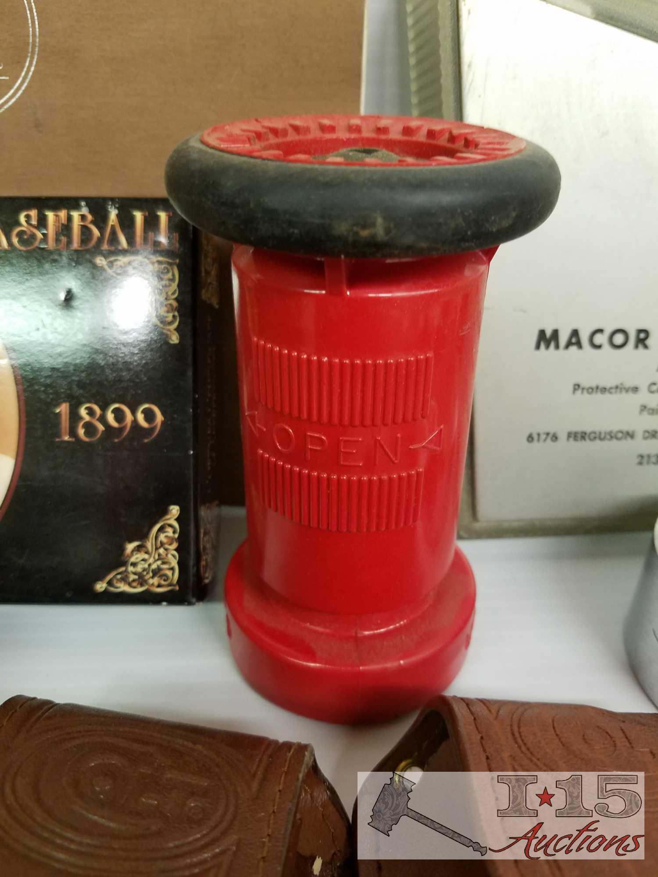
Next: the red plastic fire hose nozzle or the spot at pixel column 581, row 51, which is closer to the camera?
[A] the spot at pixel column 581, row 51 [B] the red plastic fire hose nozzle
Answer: B
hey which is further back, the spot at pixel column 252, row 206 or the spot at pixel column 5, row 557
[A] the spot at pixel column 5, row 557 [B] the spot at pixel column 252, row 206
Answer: A
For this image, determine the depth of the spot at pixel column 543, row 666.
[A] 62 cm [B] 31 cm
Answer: B
